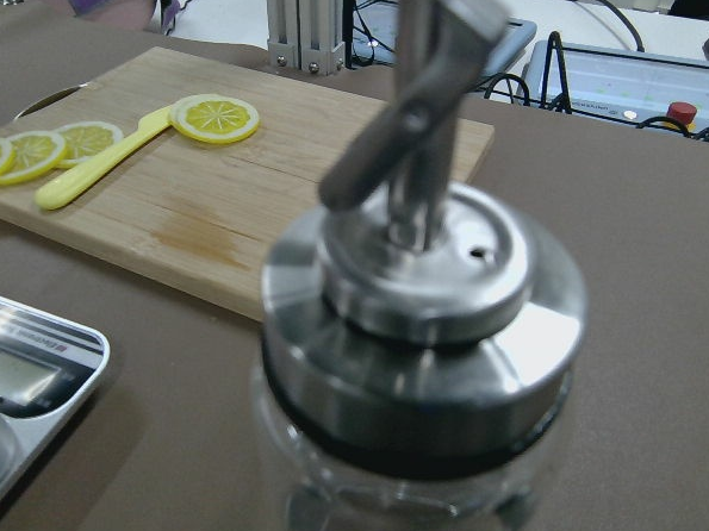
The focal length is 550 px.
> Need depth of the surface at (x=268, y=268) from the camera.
9.6 centimetres
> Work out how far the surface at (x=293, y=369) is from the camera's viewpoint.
9.0 centimetres
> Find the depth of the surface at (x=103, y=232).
32.0 centimetres
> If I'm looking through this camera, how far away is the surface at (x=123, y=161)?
37.5 centimetres
